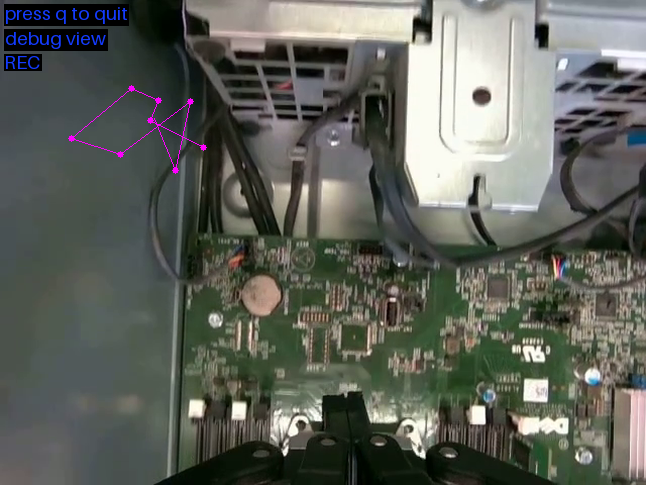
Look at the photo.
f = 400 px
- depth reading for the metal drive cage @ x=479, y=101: 0.128 metres
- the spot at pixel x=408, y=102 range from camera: 0.127 metres
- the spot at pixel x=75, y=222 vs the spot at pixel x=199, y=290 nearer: the spot at pixel x=75, y=222
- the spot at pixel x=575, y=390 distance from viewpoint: 0.208 metres
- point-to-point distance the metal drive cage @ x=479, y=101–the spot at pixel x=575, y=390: 0.168 metres
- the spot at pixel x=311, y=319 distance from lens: 0.208 metres
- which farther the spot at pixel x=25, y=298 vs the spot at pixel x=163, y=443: the spot at pixel x=163, y=443
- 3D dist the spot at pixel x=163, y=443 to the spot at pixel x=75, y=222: 0.127 metres
